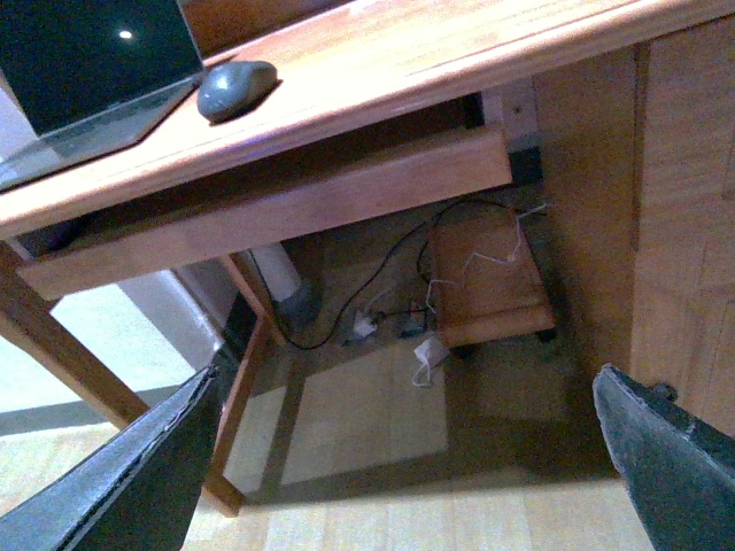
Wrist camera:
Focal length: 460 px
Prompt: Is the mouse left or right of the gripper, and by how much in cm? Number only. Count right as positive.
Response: -12.5

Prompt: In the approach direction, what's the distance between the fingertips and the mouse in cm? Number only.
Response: 35.6

